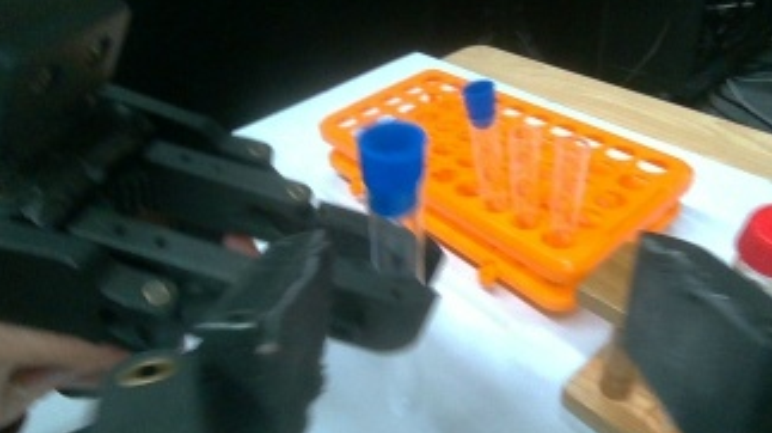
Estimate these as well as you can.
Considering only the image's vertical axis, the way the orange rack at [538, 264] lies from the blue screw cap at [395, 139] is down.
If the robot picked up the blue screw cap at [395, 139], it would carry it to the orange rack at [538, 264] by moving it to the right in the frame.
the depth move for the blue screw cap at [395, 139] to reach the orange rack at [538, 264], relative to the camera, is farther
